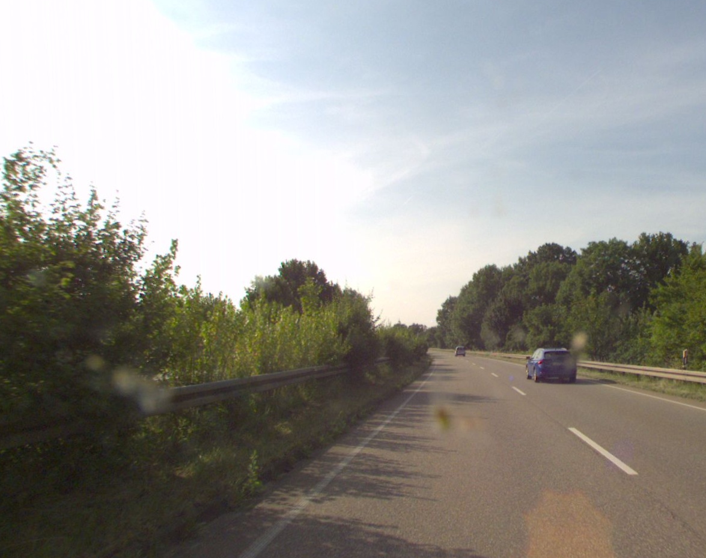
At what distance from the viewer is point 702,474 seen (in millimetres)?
5955

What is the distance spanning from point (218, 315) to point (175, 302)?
1549mm

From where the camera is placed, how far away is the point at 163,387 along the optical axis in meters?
6.59

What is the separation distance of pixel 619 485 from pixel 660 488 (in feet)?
1.39

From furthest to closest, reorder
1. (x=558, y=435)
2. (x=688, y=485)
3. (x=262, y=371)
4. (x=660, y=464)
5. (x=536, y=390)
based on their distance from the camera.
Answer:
(x=536, y=390)
(x=262, y=371)
(x=558, y=435)
(x=660, y=464)
(x=688, y=485)

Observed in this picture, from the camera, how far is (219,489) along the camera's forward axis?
5.87 meters

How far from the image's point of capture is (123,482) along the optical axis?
5918mm

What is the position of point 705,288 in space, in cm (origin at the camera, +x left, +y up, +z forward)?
(-1367, -27, 2063)

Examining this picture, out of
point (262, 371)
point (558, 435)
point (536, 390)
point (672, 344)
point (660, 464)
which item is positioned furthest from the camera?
point (672, 344)

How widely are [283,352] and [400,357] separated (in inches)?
825

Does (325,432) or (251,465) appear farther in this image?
(325,432)

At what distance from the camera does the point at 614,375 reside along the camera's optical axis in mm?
23948

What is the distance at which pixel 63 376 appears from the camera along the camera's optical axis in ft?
15.0

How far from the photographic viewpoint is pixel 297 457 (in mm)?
7957

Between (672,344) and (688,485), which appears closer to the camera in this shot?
(688,485)

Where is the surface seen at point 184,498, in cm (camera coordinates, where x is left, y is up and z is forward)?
(150, -202, 555)

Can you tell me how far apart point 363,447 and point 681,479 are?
4674 mm

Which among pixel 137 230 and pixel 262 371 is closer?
pixel 137 230

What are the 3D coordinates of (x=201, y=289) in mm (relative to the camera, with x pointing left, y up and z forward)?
(2093, -203, 9006)

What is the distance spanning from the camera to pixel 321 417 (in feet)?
36.7

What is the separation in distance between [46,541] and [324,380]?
38.3 feet

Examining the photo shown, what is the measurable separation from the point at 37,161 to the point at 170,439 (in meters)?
3.57

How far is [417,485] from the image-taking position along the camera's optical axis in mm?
6241
